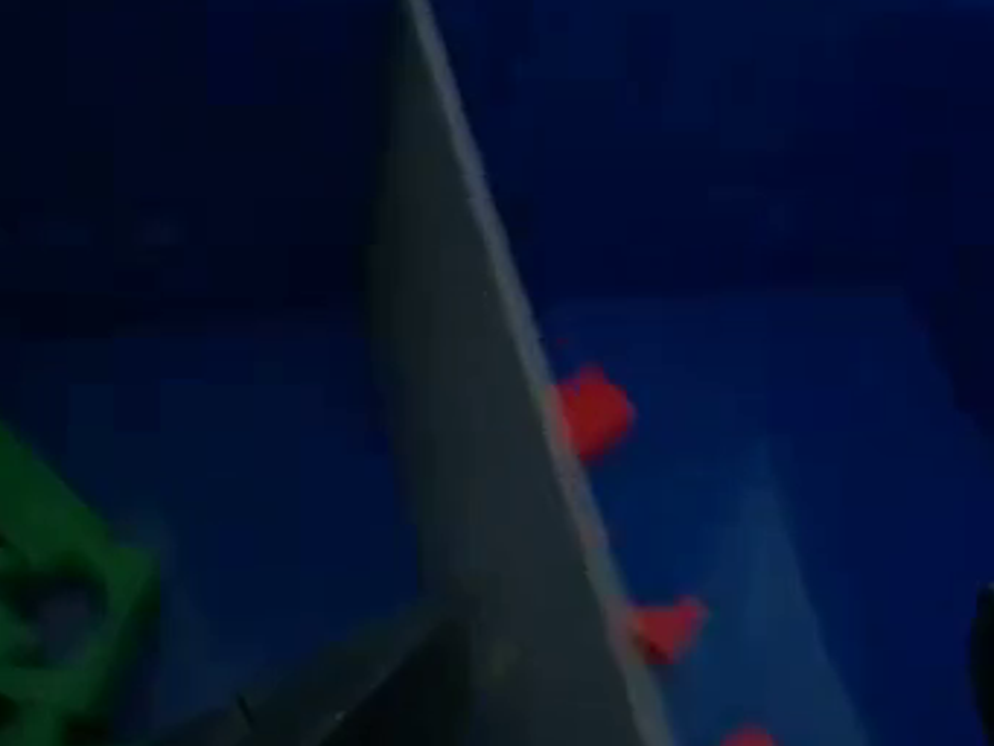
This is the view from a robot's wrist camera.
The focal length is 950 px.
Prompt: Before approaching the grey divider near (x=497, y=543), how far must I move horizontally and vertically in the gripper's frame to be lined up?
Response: 2.0 inches to the left, 2.5 inches down

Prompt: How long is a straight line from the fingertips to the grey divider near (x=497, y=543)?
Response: 6.4 inches

